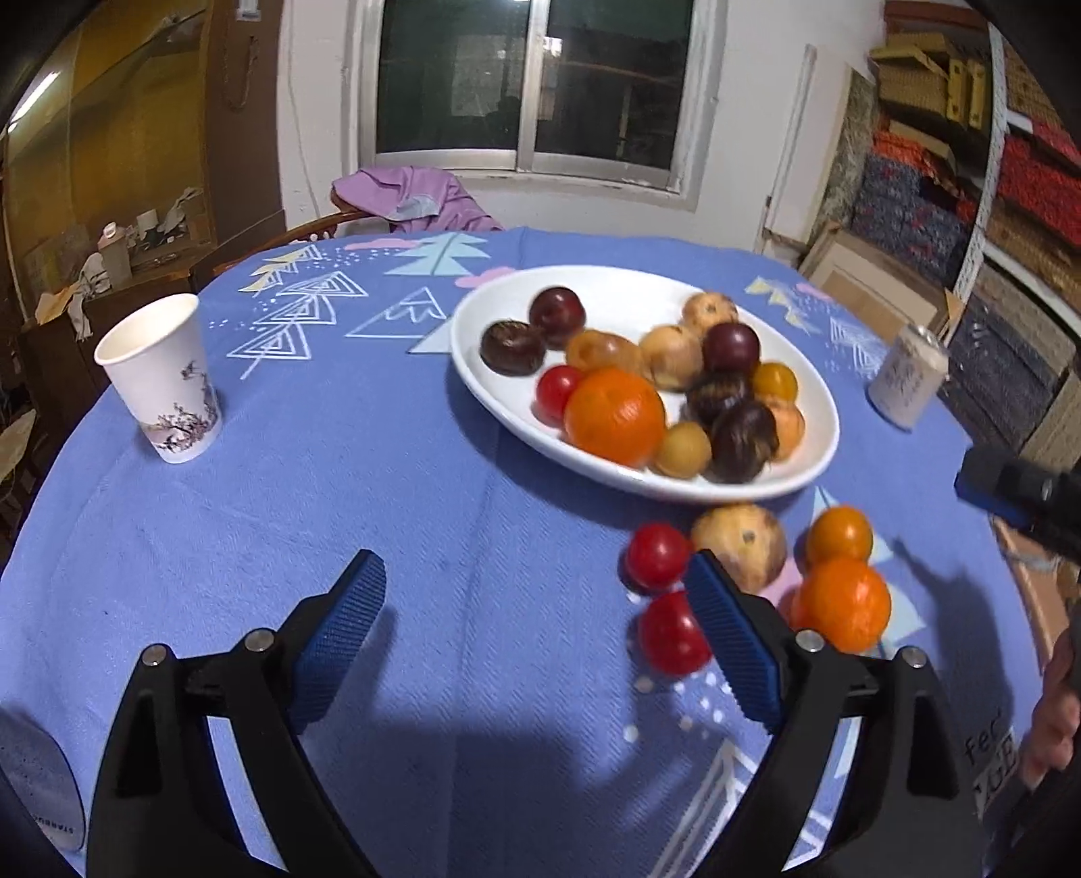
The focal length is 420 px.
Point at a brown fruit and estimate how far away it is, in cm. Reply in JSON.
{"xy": [669, 348], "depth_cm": 23.7}
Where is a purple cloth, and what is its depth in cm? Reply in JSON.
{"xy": [414, 199], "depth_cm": 87.1}
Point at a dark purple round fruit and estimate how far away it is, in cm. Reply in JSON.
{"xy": [730, 346], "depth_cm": 22.4}
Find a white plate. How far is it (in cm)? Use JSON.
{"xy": [628, 303], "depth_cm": 33.3}
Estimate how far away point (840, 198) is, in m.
1.058
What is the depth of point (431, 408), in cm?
23.8
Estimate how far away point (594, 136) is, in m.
1.120
